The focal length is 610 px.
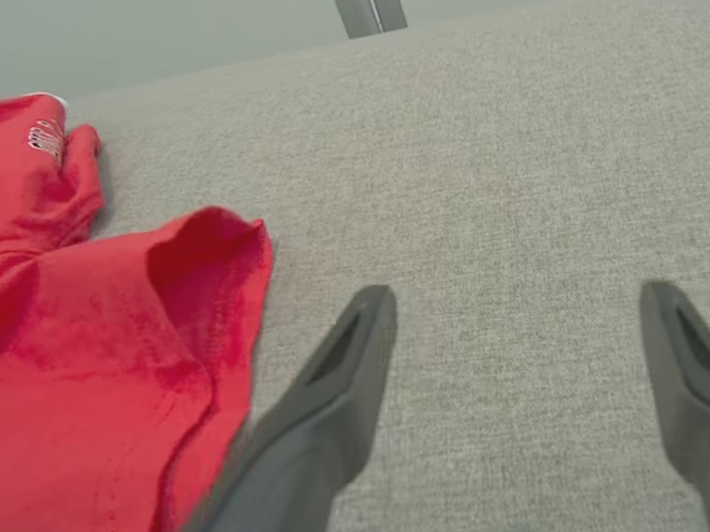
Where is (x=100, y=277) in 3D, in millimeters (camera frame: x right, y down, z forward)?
(-79, 4, 218)

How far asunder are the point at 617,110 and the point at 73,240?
0.771 ft

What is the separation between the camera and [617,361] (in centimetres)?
16.0

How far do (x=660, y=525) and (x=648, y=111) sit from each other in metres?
0.17

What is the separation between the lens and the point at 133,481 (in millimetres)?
177

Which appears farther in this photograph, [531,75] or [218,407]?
[531,75]

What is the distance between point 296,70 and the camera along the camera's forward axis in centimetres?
39.0

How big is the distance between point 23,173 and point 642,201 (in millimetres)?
257

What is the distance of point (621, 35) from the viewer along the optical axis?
0.29 meters

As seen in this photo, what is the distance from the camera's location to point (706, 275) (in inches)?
6.59

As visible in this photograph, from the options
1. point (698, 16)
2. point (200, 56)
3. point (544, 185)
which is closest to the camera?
point (544, 185)

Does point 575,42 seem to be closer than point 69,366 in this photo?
No

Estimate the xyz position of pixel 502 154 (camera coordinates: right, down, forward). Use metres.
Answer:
(0.060, -0.045, 0.243)

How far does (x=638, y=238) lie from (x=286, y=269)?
4.94 inches

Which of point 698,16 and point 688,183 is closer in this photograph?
point 688,183

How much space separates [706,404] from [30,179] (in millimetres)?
288

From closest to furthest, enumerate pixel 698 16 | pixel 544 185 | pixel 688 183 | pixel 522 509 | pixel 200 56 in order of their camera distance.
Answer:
pixel 522 509
pixel 688 183
pixel 544 185
pixel 698 16
pixel 200 56

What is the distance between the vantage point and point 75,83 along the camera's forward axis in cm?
85.9

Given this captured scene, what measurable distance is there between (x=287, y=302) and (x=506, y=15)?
25.2cm

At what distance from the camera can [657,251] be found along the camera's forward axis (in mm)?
180

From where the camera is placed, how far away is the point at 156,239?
0.22 m

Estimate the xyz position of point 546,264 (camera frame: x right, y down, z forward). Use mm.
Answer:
(62, 0, 193)

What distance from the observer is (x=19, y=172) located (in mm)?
297
